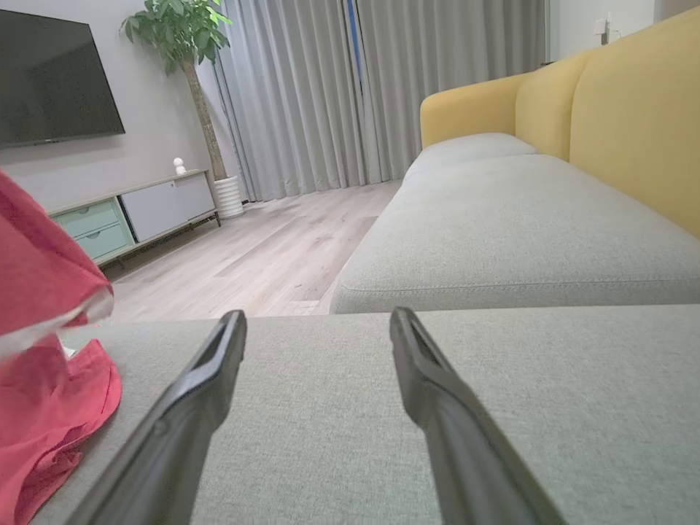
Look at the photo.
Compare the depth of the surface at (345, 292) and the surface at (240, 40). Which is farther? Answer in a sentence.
When the surface at (345, 292) and the surface at (240, 40) are compared by camera distance, the farther is the surface at (240, 40).

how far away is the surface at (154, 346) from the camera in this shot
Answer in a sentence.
The camera sees the surface at (154, 346) at a depth of 16.3 inches.

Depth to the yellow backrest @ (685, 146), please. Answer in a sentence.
In camera coordinates, the yellow backrest @ (685, 146) has a depth of 25.8 inches.

